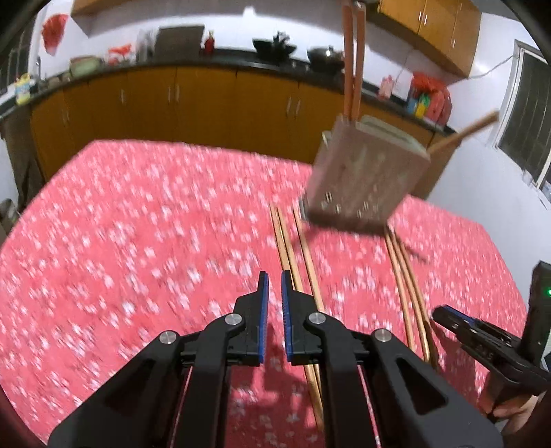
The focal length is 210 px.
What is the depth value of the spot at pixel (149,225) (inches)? roughly 8 in
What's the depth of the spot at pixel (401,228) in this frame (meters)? roughly 0.33 m
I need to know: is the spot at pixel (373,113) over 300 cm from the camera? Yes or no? no
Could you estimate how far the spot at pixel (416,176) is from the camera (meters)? roughly 0.22 m
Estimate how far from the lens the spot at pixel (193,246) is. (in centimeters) roughly 21 cm
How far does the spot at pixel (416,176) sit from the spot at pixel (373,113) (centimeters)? roughly 130 cm
